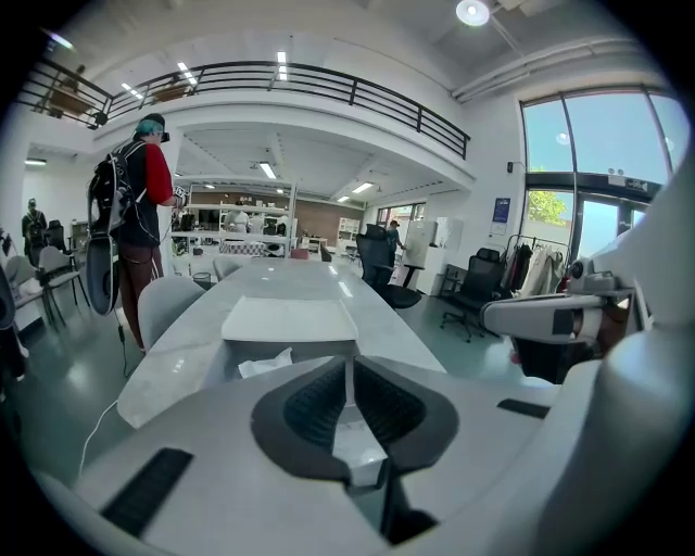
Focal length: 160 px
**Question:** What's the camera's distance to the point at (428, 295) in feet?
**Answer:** around 10.7 feet

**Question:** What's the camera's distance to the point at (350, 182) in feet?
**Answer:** around 14.1 feet

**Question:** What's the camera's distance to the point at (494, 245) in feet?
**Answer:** around 7.8 feet

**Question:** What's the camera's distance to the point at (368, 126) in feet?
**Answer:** around 6.3 feet

